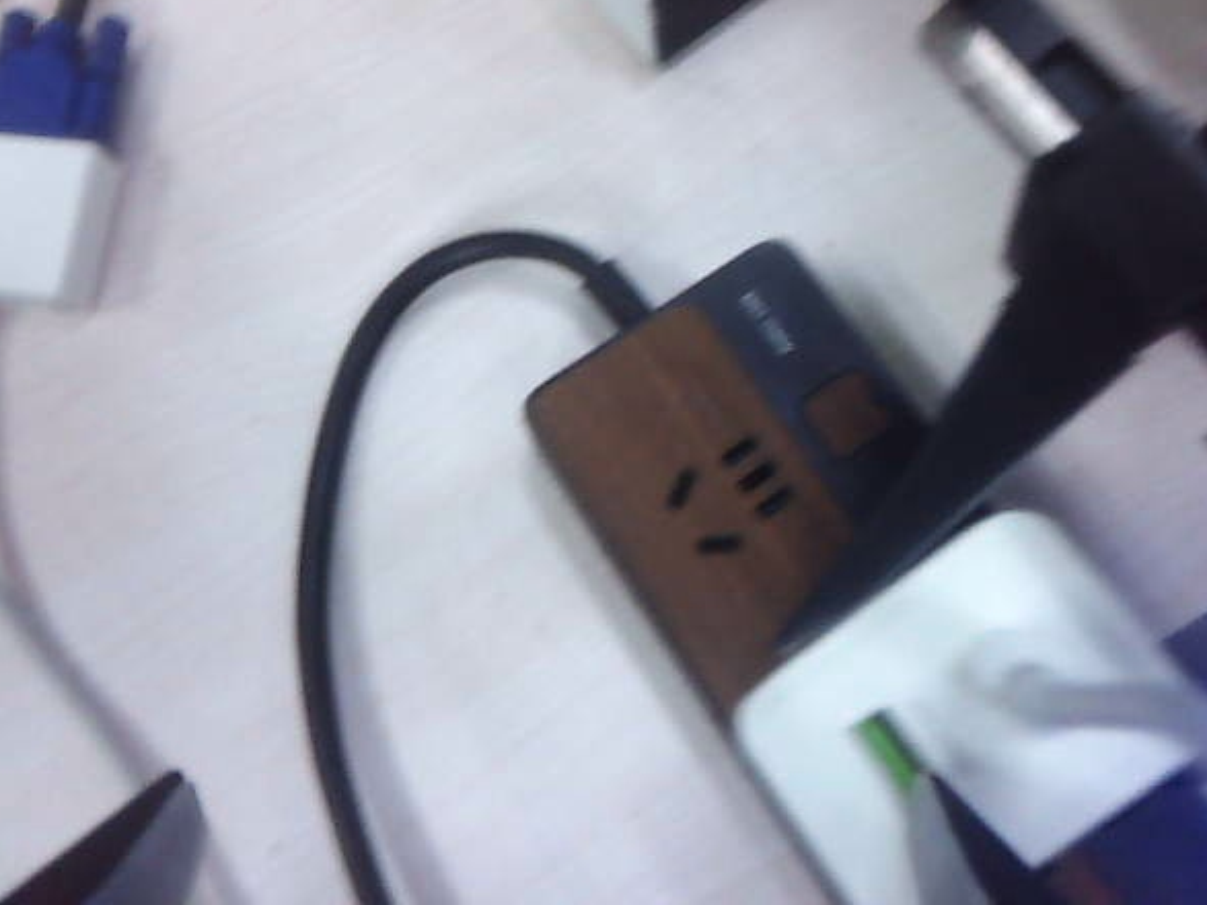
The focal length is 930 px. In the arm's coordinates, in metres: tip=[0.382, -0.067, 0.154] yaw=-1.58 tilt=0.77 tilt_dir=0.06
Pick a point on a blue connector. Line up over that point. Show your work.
Blue connector: pixel (48, 83)
Going straight down, the gripper lands at: (632, 718)
Gap right in the image ≈ -0.147 m
Gap up in the image ≈ 0.148 m
Image right, in the arm's axes = (cos(yaw), sin(yaw)) = (cos(-1.58), sin(-1.58)) = (-0.009, -1.000)
Image up, in the arm's axes = (-sin(yaw), cos(yaw)) = (1.000, -0.009)
Move = gap right × image right + gap up × image up = -0.147 × (-0.009, -1.000) + 0.148 × (1.000, -0.009) = (0.149, 0.146) m
New position = tip + move = (0.382, -0.067) + (0.149, 0.146) = (0.531, 0.079) m
Length of the move = √(0.149² + 0.146²) = 0.209 m
Lined up already (within 0.02 m)? 0.209 ≥ 0.02, so no
